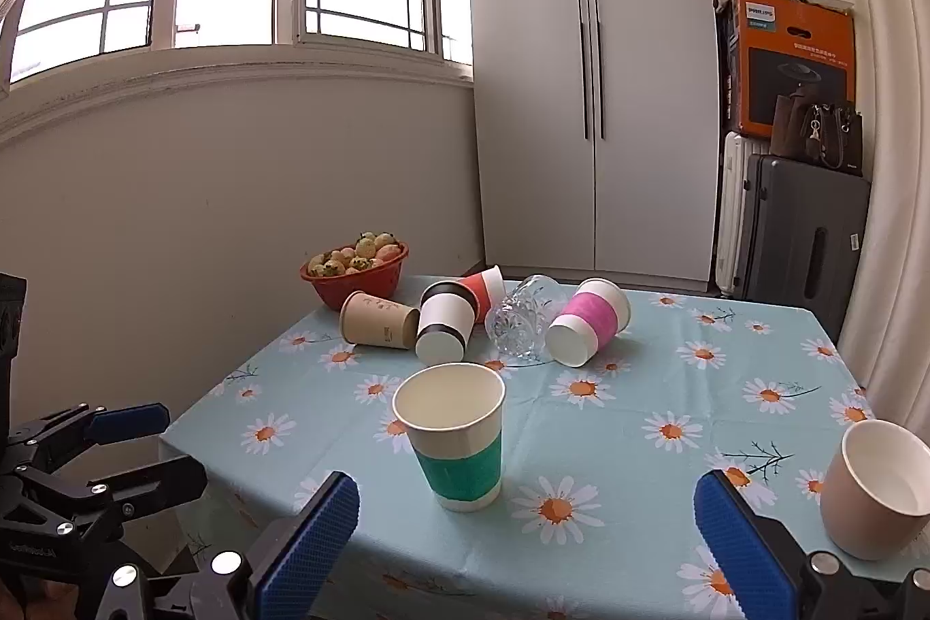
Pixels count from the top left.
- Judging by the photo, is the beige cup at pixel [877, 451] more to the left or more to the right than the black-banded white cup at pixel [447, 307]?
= right
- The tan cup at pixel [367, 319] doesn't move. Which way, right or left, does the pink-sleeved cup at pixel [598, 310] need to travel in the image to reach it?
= left
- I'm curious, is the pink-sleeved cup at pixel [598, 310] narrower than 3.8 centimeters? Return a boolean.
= false
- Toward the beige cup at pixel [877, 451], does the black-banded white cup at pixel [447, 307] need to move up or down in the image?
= down
